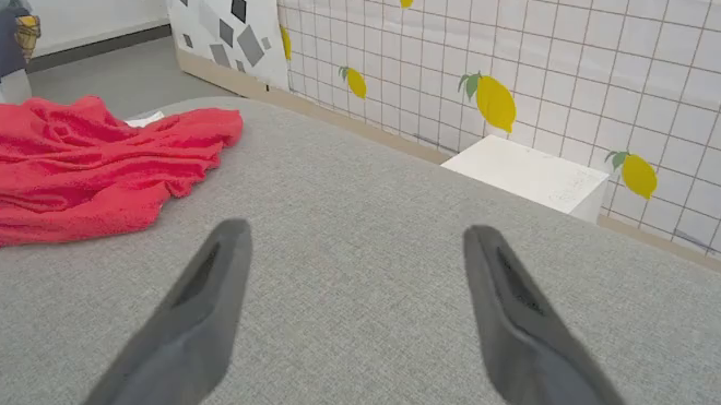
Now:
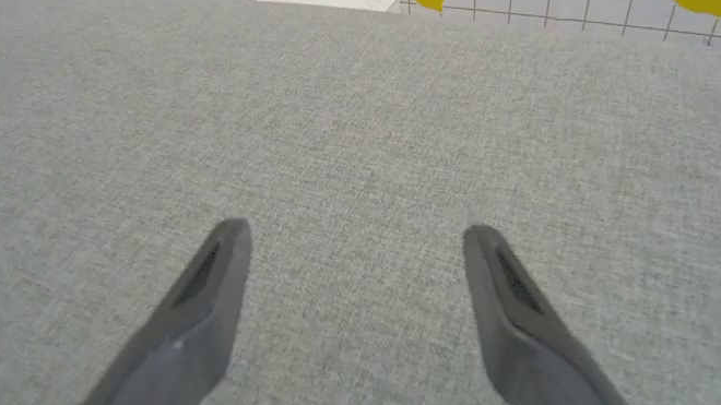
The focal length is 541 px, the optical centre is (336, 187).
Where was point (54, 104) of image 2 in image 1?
[441, 289]
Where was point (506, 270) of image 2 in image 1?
on the gripper
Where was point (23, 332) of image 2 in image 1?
out of view
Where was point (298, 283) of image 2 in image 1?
out of view
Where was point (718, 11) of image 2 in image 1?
out of view
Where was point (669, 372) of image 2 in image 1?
out of view
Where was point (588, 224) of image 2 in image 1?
out of view
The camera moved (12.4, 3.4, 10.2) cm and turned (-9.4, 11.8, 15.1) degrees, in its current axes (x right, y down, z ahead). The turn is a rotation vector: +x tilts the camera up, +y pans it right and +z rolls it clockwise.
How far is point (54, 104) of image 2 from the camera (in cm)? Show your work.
Match in image 1: (441, 289)
Lens distortion: small
Corrected for the turn = (441, 289) rotated by (9.4, -11.8, -15.1) degrees = (339, 183)
Parallax in x = 339 - 54 = 285 px
Pixels from centre = 339 - 336 = 3 px
Depth = (focal length * move right - pixels from centre * move ahead) / parallax = (541 * 12.4 - 3 * 10.2) / 285 = (6708.4 - 30.6) / 285 = 6677.8 / 285 = 23.4 cm
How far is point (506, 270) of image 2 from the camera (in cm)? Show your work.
Match in image 1: it moves with the camera, so can't triangulate
Estimated depth: about 9.6 cm
